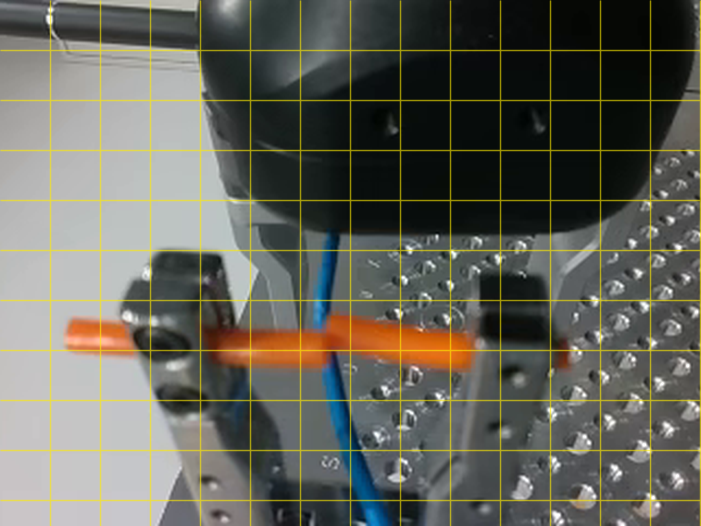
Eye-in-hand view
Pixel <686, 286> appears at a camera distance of 28.1 centimeters.
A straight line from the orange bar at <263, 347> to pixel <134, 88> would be 186.0 centimeters long.
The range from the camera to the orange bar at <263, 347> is 5.0 centimeters.
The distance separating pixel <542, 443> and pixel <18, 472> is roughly 94.1 centimeters.
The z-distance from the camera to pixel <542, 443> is 22.7 centimeters.
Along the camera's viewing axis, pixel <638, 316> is 26.9 centimeters out.
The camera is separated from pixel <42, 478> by 95.2 centimeters.
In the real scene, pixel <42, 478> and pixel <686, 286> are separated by 93.4 centimeters, point to point.
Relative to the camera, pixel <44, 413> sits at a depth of 103.5 centimeters.
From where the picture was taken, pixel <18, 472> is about 96.1 centimeters away.
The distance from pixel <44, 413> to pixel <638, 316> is 98.7 centimeters.
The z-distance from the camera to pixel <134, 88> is 176.7 centimeters.
